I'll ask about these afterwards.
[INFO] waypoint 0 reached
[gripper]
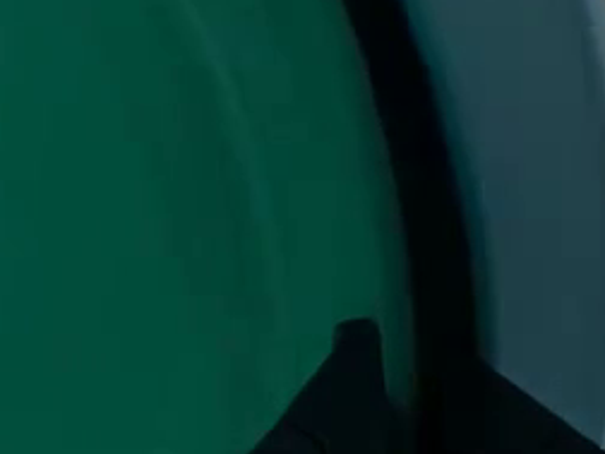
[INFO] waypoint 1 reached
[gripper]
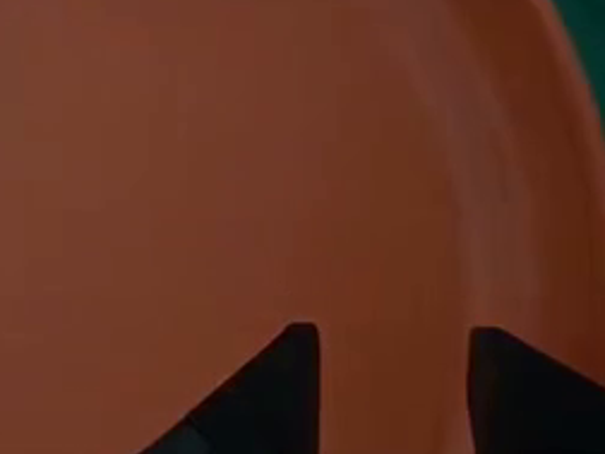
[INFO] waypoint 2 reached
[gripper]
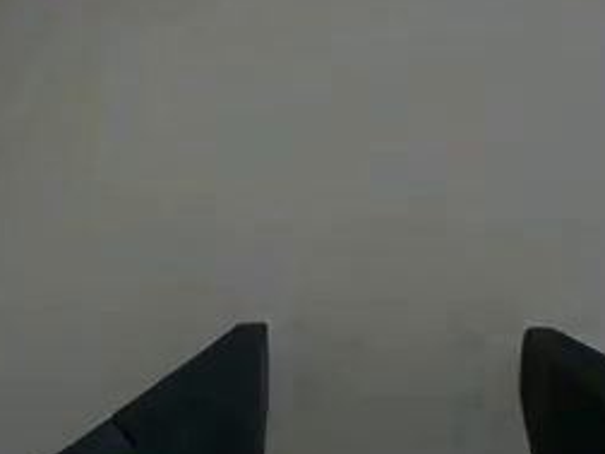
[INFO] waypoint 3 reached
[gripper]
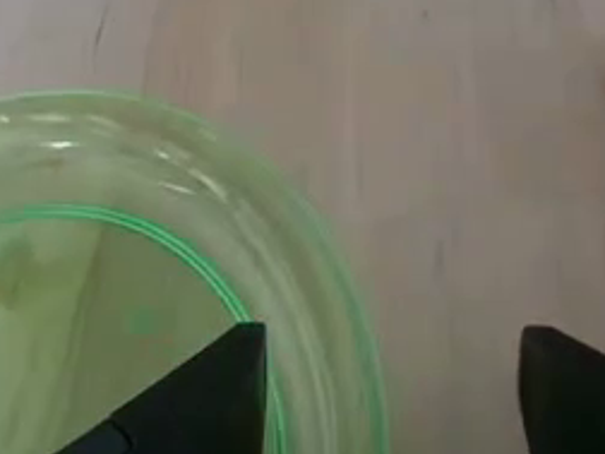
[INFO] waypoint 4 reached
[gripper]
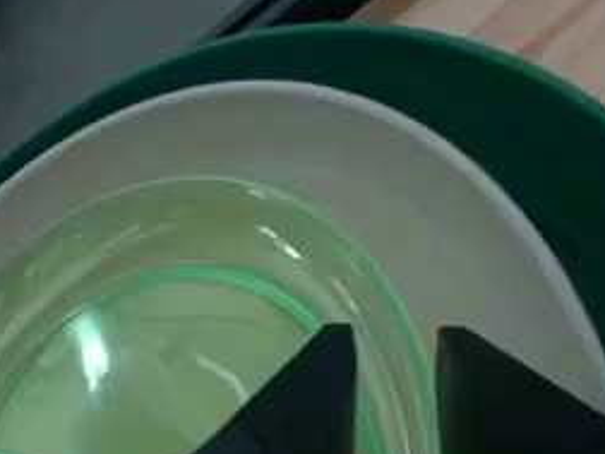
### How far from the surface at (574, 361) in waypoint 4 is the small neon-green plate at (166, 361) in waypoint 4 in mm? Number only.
101

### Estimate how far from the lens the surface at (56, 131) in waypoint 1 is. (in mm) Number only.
163

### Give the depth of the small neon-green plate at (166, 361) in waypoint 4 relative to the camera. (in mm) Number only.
182

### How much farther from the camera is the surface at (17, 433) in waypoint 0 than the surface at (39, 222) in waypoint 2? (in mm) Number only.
25

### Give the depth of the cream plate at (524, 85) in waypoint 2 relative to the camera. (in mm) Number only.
139

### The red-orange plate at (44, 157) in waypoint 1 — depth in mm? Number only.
163

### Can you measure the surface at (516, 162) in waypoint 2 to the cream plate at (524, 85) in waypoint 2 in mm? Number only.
14

